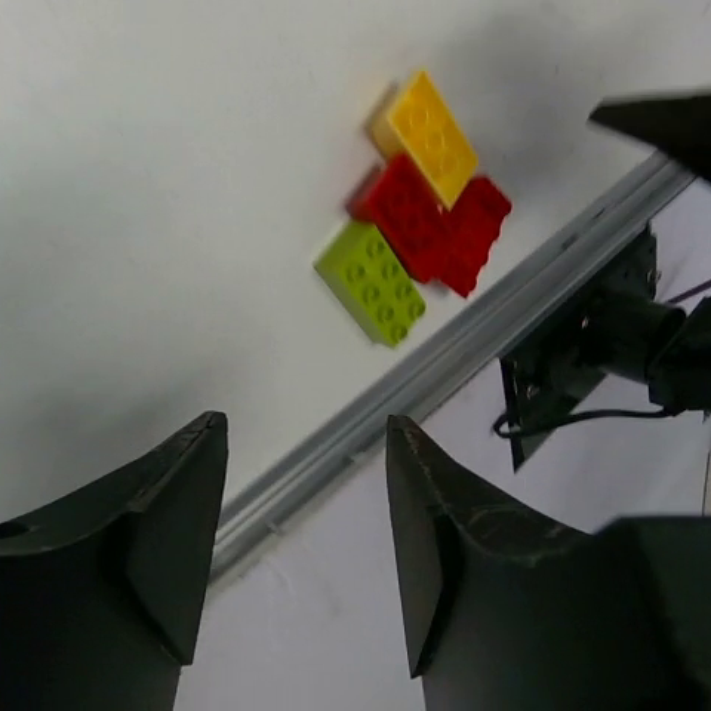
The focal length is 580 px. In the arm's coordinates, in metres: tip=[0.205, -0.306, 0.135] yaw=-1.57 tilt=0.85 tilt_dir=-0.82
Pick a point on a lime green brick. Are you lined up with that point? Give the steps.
Lime green brick: pixel (360, 267)
Where the gripper would land if lowered vertically: (124, 324)
Offset right in the image ≈ 0.109 m
Offset up in the image ≈ 0.014 m
Image right, in the arm's axes = (cos(yaw), sin(yaw)) = (cos(-1.57), sin(-1.57)) = (0.001, -1.000)
Image up, in the arm's axes = (-sin(yaw), cos(yaw)) = (1.000, 0.001)
Move = offset right × image right + offset up × image up = 0.109 × (0.001, -1.000) + 0.014 × (1.000, 0.001) = (0.014, -0.109) m
New position = tip + move = (0.205, -0.306) + (0.014, -0.109) = (0.219, -0.415) m
Length of the move = √(0.014² + (-0.109)²) = 0.110 m
Lined up (within 0.02 m)? 0.110 ≥ 0.02, so no
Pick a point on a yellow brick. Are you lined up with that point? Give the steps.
Yellow brick: pixel (416, 125)
Where the gripper would land if lowered vertically: (124, 324)
Offset right in the image ≈ 0.141 m
Offset up in the image ≈ 0.078 m
Image right, in the arm's axes = (cos(yaw), sin(yaw)) = (cos(-1.57), sin(-1.57)) = (0.001, -1.000)
Image up, in the arm's axes = (-sin(yaw), cos(yaw)) = (1.000, 0.001)
Move = offset right × image right + offset up × image up = 0.141 × (0.001, -1.000) + 0.078 × (1.000, 0.001) = (0.078, -0.141) m
New position = tip + move = (0.205, -0.306) + (0.078, -0.141) = (0.283, -0.447) m
Length of the move = √(0.078² + (-0.141)²) = 0.161 m
Lined up (within 0.02 m)? 0.161 ≥ 0.02, so no
